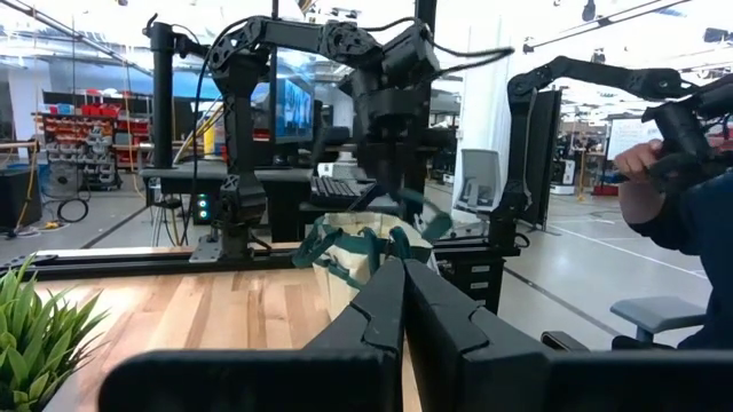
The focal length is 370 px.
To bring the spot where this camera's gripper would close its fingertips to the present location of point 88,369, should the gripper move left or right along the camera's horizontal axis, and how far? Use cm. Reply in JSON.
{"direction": "left", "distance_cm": 32.3}

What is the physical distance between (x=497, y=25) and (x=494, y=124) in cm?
88.3

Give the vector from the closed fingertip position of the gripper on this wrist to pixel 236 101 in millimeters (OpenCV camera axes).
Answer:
(-244, -209, 538)

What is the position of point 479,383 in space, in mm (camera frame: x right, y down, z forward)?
(16, 25, 53)

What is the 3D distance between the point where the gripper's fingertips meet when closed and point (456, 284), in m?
0.806

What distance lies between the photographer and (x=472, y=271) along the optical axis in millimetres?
879

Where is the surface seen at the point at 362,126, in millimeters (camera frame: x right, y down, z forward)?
(-10, -111, 495)

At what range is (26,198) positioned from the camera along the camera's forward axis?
3340mm

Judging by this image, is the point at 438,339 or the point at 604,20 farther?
the point at 604,20

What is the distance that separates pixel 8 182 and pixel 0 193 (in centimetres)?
11.0

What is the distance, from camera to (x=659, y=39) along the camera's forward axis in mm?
3821

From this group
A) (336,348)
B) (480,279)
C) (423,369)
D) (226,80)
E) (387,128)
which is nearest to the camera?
(336,348)

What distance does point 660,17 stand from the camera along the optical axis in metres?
3.761

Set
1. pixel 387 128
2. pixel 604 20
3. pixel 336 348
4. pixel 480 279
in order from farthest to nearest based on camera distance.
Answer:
pixel 604 20, pixel 480 279, pixel 387 128, pixel 336 348

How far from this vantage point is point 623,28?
3.878 meters

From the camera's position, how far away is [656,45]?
3.844 m

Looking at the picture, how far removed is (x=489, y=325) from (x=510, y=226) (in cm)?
86.3

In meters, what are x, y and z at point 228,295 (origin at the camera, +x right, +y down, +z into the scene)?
(-0.228, 0.139, 0.595)

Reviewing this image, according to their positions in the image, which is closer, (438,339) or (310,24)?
(438,339)

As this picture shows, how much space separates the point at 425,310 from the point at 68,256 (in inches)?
33.87

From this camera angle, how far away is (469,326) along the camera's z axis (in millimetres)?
66

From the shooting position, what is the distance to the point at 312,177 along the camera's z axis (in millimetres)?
1091

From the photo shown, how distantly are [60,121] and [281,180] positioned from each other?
12.715 feet

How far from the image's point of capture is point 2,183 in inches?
122.30

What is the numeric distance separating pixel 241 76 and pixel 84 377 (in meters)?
0.489

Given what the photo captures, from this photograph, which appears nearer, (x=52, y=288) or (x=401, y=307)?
(x=401, y=307)

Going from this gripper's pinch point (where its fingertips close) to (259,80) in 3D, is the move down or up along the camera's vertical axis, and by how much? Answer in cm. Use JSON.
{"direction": "up", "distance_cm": 25.5}
